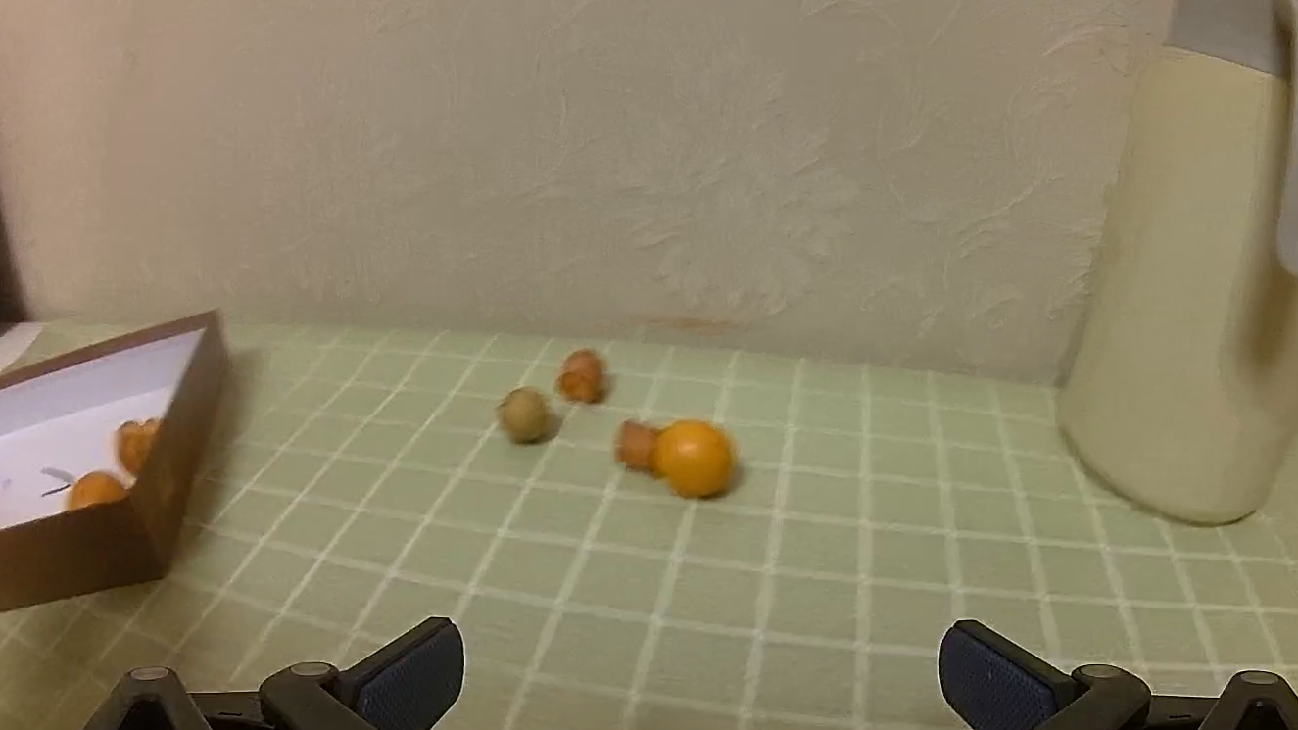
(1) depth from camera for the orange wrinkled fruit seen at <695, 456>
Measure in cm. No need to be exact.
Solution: Somewhere near 31 cm.
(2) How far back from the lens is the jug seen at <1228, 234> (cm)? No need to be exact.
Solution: The depth is 23 cm.
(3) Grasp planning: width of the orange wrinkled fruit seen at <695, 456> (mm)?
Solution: roughly 34 mm
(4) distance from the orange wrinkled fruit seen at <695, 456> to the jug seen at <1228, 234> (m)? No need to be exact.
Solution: Around 0.25 m.
